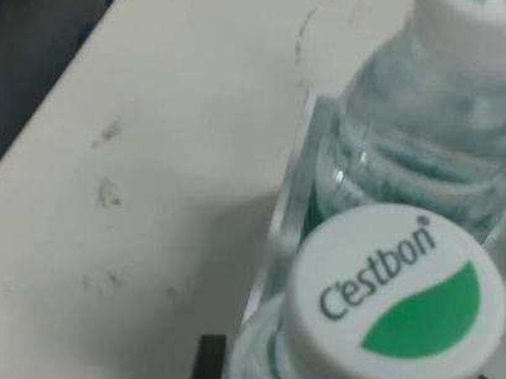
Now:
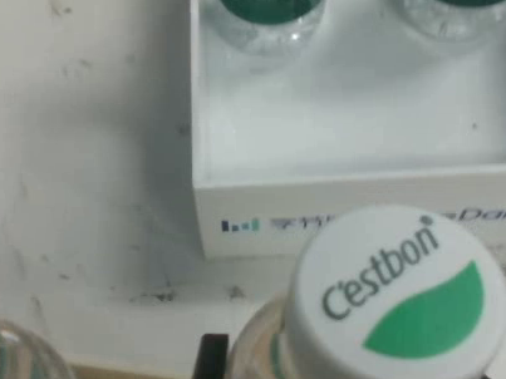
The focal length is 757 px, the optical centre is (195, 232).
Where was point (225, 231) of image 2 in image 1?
out of view
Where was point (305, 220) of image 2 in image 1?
out of view
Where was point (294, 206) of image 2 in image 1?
out of view
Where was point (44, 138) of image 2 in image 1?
[29, 366]
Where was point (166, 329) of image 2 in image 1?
out of view
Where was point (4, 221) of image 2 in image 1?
out of view
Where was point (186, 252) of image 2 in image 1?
out of view
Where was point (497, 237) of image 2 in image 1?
out of view
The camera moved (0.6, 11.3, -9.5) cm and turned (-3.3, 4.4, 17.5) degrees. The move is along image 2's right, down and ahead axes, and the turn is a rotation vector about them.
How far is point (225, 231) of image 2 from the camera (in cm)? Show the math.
Match in image 1: out of view, so can't triangulate
Estimated depth ~ 35.2 cm
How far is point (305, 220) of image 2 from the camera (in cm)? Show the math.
Match in image 1: out of view, so can't triangulate
Estimated depth ~ 34.2 cm
